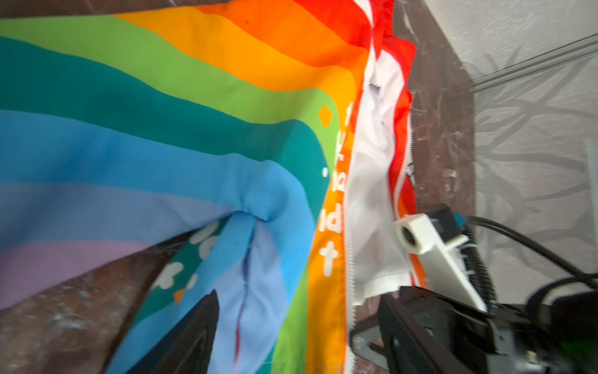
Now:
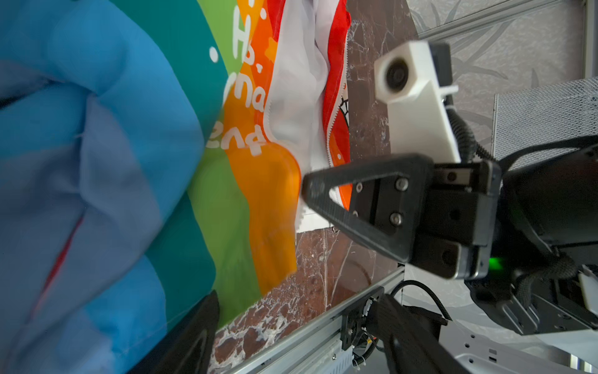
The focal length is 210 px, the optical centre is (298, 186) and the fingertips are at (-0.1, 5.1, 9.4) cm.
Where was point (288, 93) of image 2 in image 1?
[363, 170]
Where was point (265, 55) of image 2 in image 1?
[346, 147]
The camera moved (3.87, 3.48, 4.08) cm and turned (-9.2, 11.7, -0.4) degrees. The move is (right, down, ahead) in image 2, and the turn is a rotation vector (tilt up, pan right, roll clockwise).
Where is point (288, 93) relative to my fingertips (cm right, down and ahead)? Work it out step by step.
Match in image 1: (363, 170)
Lens distortion: small, but non-square pixels can throw off triangulation
Estimated depth ~ 23.3 cm
Right of the camera ~ -1.1 cm
Down from the camera ~ -9.6 cm
Offset = (right, down, depth) - fingertips = (-1.1, -9.6, 23.3) - (-0.1, 5.1, 9.4) = (-1.0, -14.7, 13.9) cm
If I closed now, would that point be between the fingertips? no
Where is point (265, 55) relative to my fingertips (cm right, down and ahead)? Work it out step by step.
Match in image 1: (346, 147)
Lens distortion: small, but non-square pixels can throw off triangulation
Estimated depth ~ 20.0 cm
Right of the camera ~ -3.1 cm
Down from the camera ~ -11.6 cm
Offset = (right, down, depth) - fingertips = (-3.1, -11.6, 20.0) - (-0.1, 5.1, 9.4) = (-3.0, -16.7, 10.6) cm
If I closed now, would that point be between the fingertips? no
